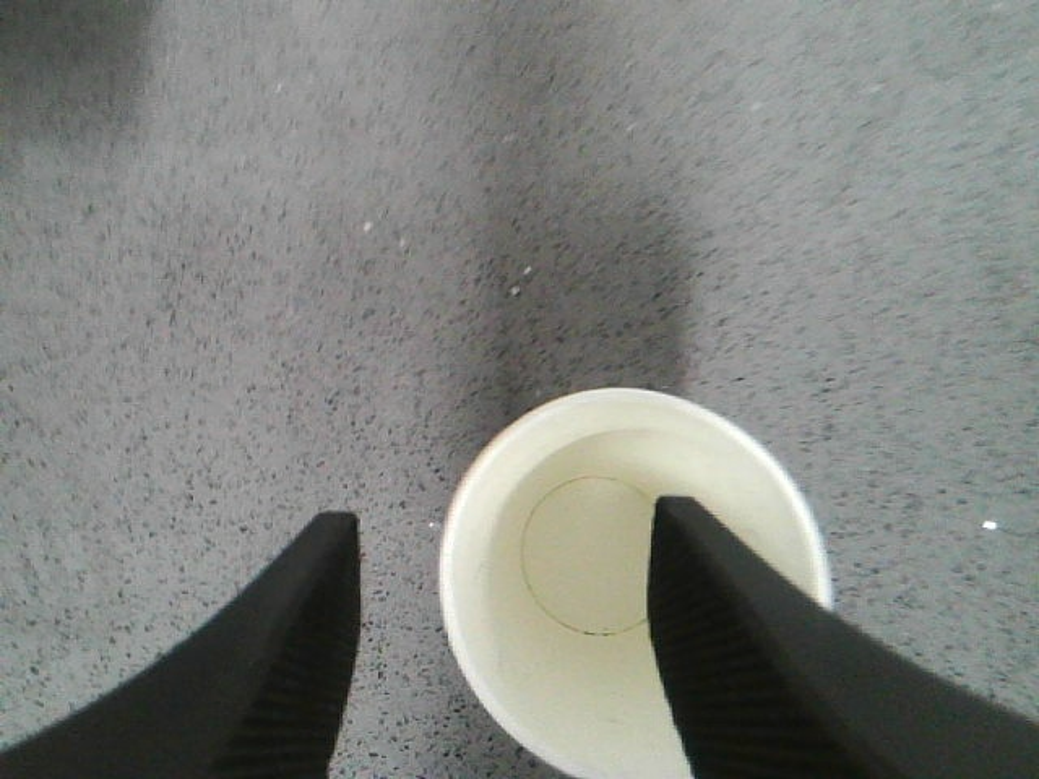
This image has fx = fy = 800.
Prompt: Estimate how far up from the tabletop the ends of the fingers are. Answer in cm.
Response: About 20.4 cm.

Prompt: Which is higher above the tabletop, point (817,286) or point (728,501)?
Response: Point (728,501).

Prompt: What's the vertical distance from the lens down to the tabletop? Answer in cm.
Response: About 32.8 cm.

